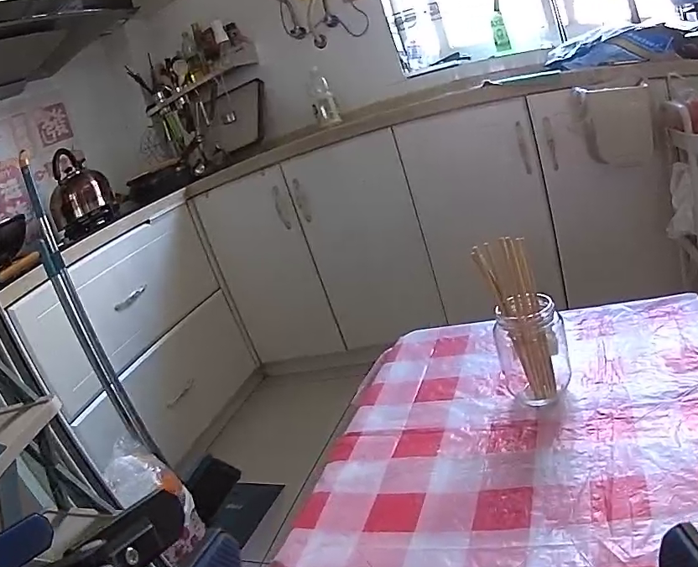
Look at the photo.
distance from camera to the point at <122, 75> - 2.05 meters
the point at <559, 54> depth (from camera) - 1.32 meters
depth to the point at <198, 477> - 1.11 meters
